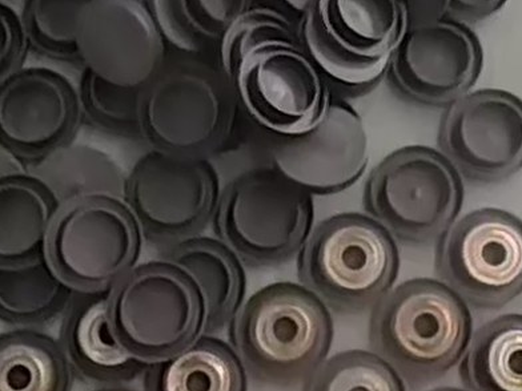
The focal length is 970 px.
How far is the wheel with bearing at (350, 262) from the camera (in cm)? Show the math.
Opposite edges: (303, 258), (398, 258)
Physical size ≈ 3.4 cm
Size in the image = 398 - 303 = 95 px
Distance from the camera = focal length * physical size / size in the image = 970 * 3.4 / 95 = 34.7 cm
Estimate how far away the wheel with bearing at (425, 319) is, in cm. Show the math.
Opposite edges: (425, 278), (425, 373)
Physical size ≈ 3.3 cm
Size in the image = 373 - 278 = 95 px
Distance from the camera = focal length * physical size / size in the image = 970 * 3.3 / 95 = 33.7 cm
